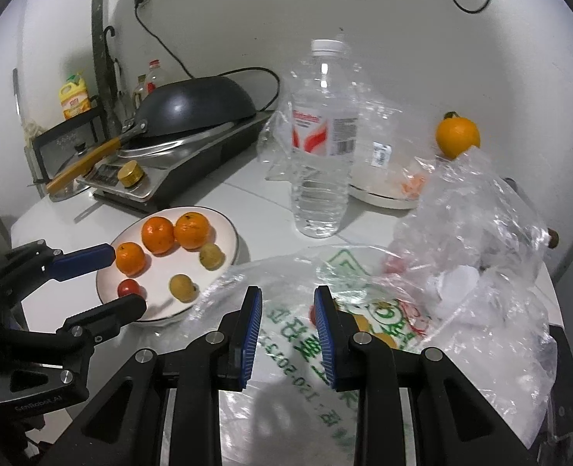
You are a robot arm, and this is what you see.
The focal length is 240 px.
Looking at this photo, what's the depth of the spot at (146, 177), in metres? 0.296 metres from the camera.
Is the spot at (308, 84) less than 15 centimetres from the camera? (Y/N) N
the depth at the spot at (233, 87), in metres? It's about 0.446 metres away.
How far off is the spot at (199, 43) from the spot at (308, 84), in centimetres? About 61.3 centimetres.
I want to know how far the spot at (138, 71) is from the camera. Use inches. The spot at (138, 71) sits about 26.0 inches away.
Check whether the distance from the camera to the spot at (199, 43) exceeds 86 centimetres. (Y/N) N
